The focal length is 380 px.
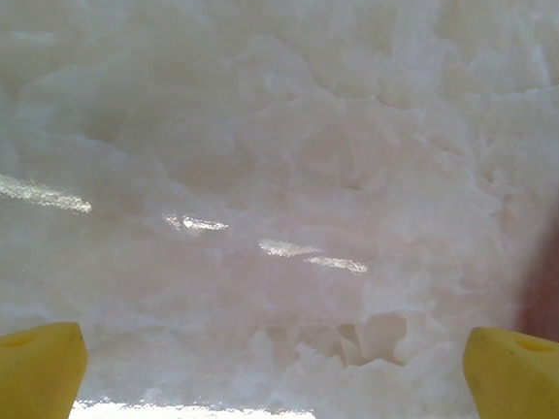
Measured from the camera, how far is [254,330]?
16.7cm

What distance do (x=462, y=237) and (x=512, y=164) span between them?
0.054 metres

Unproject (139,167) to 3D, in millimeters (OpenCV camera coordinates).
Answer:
(-54, -16, 146)

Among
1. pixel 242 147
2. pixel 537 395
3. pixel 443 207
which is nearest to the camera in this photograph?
pixel 537 395

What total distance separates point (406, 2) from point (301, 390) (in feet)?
0.631

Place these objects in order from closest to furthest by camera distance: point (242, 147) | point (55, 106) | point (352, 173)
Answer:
point (55, 106)
point (242, 147)
point (352, 173)

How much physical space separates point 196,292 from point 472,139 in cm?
16.3

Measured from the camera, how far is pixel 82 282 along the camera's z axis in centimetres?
14.1

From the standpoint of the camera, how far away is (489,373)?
0.086 m

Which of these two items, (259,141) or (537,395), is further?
(259,141)

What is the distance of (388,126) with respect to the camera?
186 mm

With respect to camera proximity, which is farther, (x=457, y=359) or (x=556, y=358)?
(x=457, y=359)

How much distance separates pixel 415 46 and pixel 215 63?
0.102 metres

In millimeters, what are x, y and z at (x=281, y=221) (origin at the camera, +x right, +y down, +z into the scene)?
(1, 5, 169)

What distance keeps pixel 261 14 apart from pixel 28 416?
0.156 m

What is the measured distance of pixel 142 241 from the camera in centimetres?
14.8

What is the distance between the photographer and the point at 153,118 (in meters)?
0.146

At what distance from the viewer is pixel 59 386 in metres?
0.084

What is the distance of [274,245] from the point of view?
168 mm

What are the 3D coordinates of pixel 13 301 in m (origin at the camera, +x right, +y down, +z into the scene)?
(-0.095, 0.033, 0.133)

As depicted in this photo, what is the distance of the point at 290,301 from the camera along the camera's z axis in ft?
0.566

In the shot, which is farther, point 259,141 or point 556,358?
point 259,141

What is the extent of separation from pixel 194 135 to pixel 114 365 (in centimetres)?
9.5
